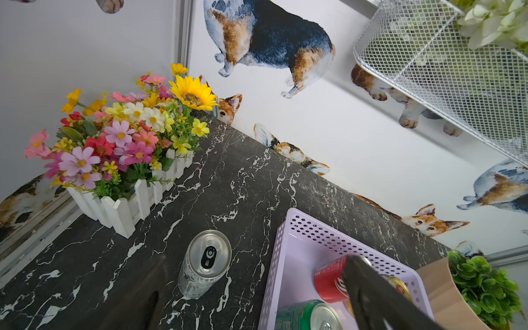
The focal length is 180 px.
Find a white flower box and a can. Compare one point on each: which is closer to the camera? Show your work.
White flower box: at (128, 208), depth ≈ 28.1 cm
Can: at (204, 265), depth ≈ 22.0 cm
Comparison: 22.0 < 28.1
Closer: can
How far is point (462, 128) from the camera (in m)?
0.341
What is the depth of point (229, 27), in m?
0.464
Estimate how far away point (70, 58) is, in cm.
27.6
